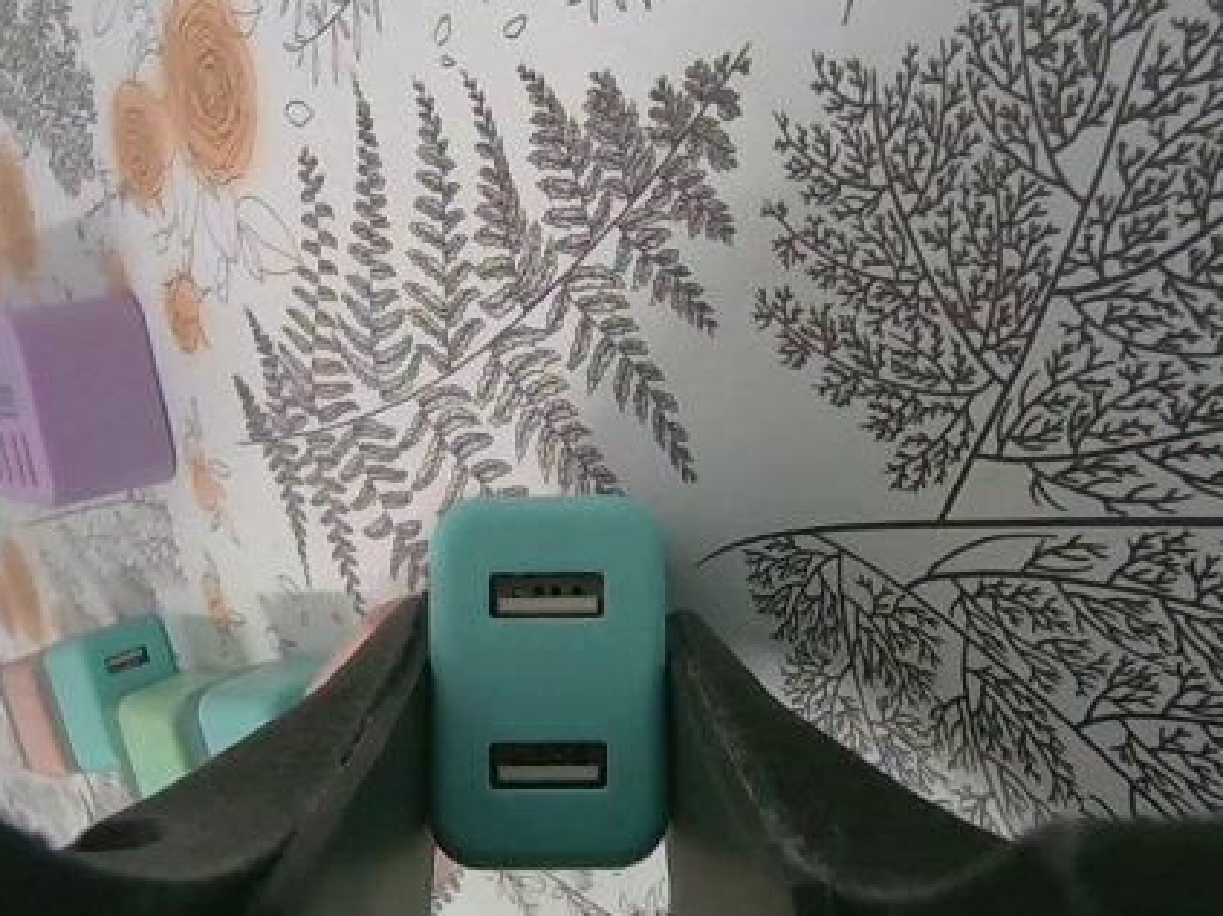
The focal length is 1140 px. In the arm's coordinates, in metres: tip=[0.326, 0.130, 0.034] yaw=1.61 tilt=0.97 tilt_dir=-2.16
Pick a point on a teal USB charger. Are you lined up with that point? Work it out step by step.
Teal USB charger: pixel (547, 619)
Spot straight below the gripper: (669, 584)
Offset right in the picture ≈ 0.019 m (measured parallel to the ground, though from here the point appears left of the landing spot)
Offset up in the picture ≈ 0.014 m (measured parallel to the ground, though from here the point appears below the landing spot)
Picture right, in the arm's axes = (cos(yaw), sin(yaw)) = (cos(1.61), sin(1.61)) = (-0.039, 0.999)
Picture up, in the arm's axes = (-sin(yaw), cos(yaw)) = (-0.999, -0.039)
Move = offset right × picture right + offset up × picture up = 0.019 × (-0.039, 0.999) + 0.014 × (-0.999, -0.039) = (-0.015, 0.018) m
Goal = tip + move = (0.326, 0.130) + (-0.015, 0.018) = (0.311, 0.148) m
Length of the move = √((-0.015)² + 0.018²) = 0.023 m
Lined up (within 0.02 m)? 0.023 ≥ 0.02, so no
